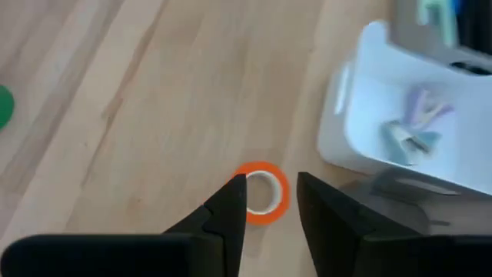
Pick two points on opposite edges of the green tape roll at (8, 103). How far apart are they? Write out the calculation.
Actual span ≈ 3.5 cm
Edges: (7, 88), (7, 122)
Apparent span = 122 - 88 = 34 px
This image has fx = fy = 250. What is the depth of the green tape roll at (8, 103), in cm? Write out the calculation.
Distance = focal length * actual span / apparent span = 250 * 3.5 / 34 = 25.7 cm
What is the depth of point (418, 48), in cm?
27.3
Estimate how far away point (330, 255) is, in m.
0.073
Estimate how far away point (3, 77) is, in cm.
25.2
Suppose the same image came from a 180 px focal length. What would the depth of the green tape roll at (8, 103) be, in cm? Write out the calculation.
Distance = focal length * actual span / apparent span = 180 * 3.5 / 34 = 18.5 cm
